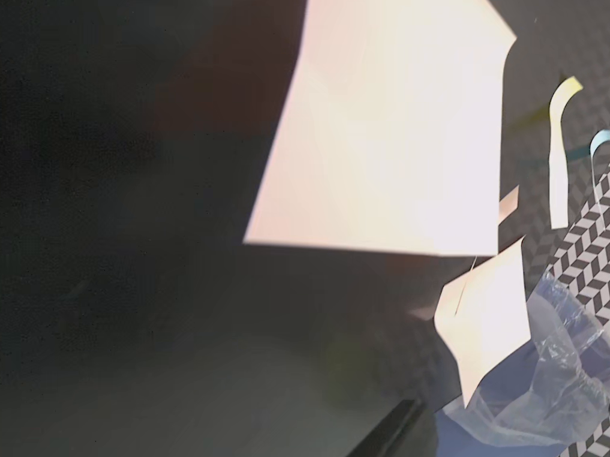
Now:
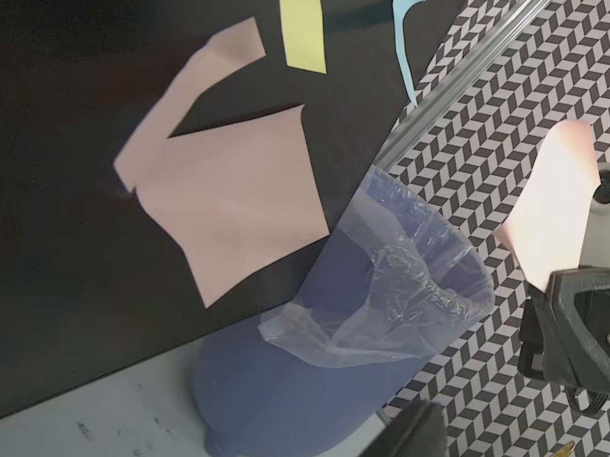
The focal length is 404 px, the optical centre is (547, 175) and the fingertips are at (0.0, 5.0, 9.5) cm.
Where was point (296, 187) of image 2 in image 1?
[516, 304]
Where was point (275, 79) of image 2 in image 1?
[512, 221]
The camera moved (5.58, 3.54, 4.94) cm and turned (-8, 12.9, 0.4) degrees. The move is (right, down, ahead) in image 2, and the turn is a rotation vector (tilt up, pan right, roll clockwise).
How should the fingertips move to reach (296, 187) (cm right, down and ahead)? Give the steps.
In image 1: (516, 304)
Lens distortion: small
Corrected for the turn = (516, 304) rotated by (8, -12.9, -0.4) degrees = (425, 249)
Shift in x = 425 − 296 = 129 px
Pixels from centre = 425 − 547 = -122 px
Depth = (focal length × move right − pixels from centre × move ahead) / shift = (404 × 5.58 − (-122) × 4.94) / 129 = (2254.32 − (-602.68)) / 129 = 2857 / 129 = 22.1 cm
Right of the camera = (x − centre x) × depth / focal length = (296 − 547) × 22.1 / 404 = -13.7 cm
Down from the camera = (y − centre y) × depth / focal length = (187 − 175) × 22.1 / 404 = 0.7 cm
From the fingertips = (right, down, depth) − fingertips = (-13.7, 0.7, 22.1) − (0.0, 5.0, 9.5) = (-13.7, -4.3, 12.6) cm
Between the fingers? no
